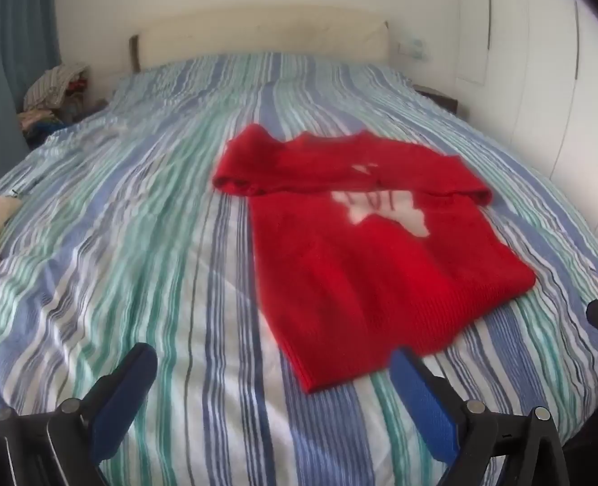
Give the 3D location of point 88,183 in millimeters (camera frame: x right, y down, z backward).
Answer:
(-425, -133, -438)

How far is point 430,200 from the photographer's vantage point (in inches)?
15.14

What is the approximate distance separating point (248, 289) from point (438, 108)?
1.165 meters

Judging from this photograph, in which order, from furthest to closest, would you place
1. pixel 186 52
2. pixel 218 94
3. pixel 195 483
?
pixel 186 52 > pixel 218 94 > pixel 195 483

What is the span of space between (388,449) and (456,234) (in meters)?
0.276

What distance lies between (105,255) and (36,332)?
0.133 m

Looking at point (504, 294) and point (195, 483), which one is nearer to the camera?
point (195, 483)

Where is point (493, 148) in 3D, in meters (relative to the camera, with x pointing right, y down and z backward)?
(0.565, -0.281, -0.624)

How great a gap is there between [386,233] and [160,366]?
26.4 cm

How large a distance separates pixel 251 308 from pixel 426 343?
16.0 cm

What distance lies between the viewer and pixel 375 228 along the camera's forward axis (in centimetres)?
31.1

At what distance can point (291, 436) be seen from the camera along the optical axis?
15.4 centimetres

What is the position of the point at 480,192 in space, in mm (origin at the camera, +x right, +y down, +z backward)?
(329, -97, -418)

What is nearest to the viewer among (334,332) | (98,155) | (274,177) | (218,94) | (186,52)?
(334,332)

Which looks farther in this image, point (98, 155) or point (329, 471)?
point (98, 155)

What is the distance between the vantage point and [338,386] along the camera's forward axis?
0.609ft

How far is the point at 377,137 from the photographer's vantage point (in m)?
0.547

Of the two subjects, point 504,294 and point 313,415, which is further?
point 504,294

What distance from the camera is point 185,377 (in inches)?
7.19

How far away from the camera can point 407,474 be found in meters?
0.132

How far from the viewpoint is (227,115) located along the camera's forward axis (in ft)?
2.398

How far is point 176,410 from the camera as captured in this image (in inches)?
6.32

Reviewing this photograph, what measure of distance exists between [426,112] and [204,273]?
982 millimetres
